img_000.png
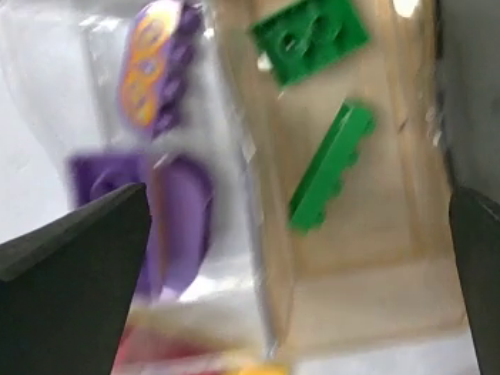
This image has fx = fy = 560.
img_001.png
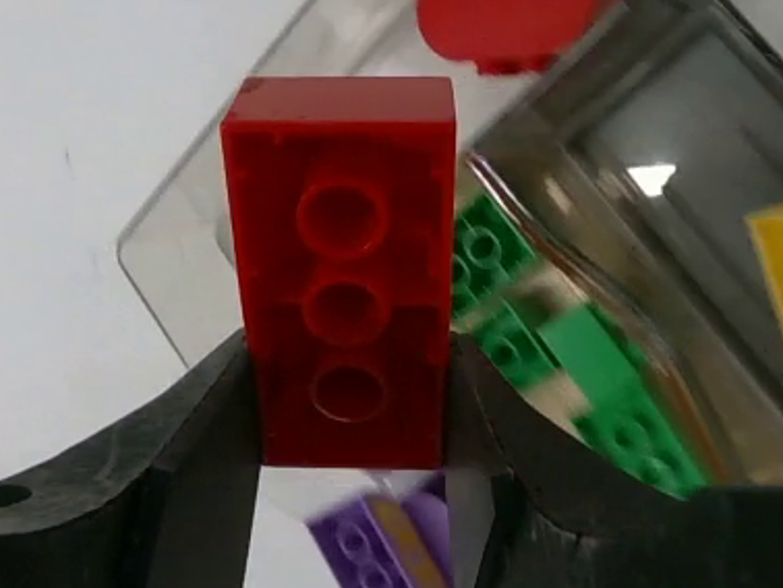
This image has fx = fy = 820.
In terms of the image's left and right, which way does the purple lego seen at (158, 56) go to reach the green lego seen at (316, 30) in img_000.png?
right
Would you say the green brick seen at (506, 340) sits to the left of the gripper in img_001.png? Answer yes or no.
no
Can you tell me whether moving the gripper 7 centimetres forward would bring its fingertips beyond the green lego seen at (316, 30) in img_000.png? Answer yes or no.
no
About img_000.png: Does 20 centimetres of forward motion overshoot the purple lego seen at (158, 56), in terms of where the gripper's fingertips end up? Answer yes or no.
yes
